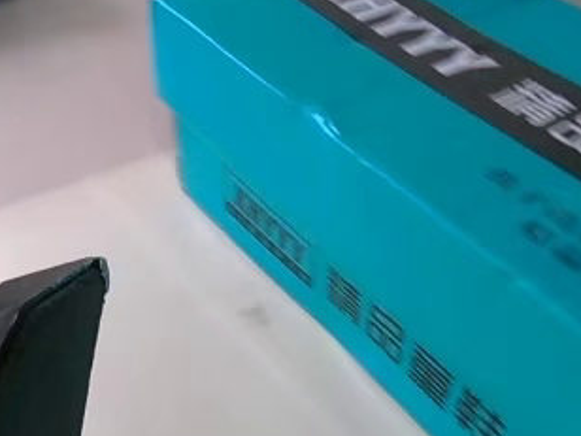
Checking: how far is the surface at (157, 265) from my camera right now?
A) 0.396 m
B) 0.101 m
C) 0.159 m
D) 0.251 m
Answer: D
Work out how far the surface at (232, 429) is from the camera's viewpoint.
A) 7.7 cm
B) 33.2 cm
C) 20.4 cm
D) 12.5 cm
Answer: C
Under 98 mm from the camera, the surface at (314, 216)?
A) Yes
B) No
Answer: B
